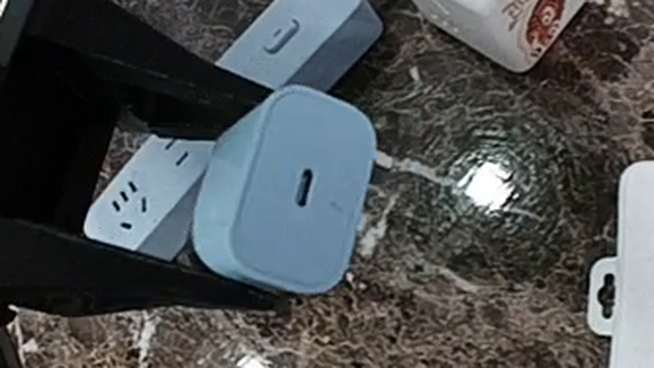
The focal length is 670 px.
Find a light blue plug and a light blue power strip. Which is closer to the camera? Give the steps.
Light blue plug: at (279, 210), depth ≈ 13.7 cm
Light blue power strip: at (318, 28), depth ≈ 28.8 cm
Compare the depths: 13.7 < 28.8
Closer: light blue plug
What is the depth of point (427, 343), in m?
0.239
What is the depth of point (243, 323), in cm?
28.2
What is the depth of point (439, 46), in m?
0.287
